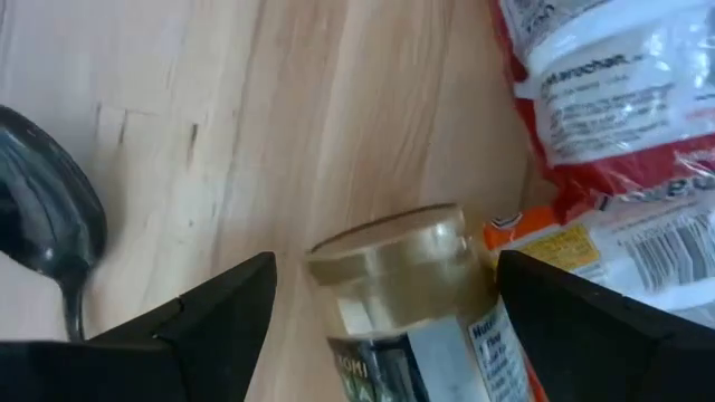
What depth does the camera see the spot at pixel column 253, row 336 at?
~8.8 centimetres

Does the spot at pixel column 657, row 204 appear deeper in the image than the spot at pixel column 408, row 58? Yes or no?
no

Could you estimate how far the spot at pixel column 170, row 214 is from the camera?
~14.1 centimetres

